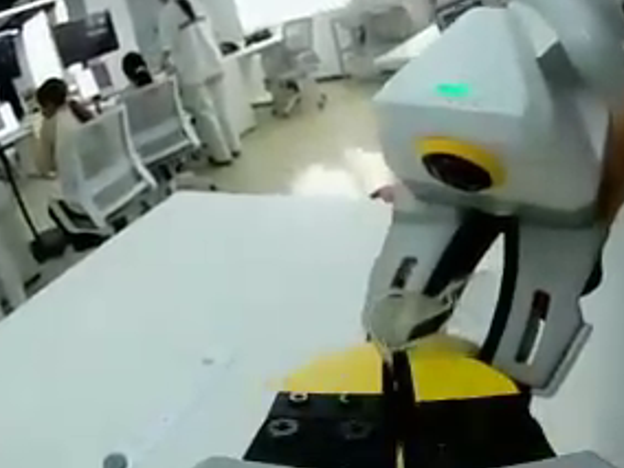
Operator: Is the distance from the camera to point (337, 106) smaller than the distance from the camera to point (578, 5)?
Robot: No
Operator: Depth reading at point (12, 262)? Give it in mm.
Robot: 2601 mm
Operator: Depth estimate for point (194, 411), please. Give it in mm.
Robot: 580 mm
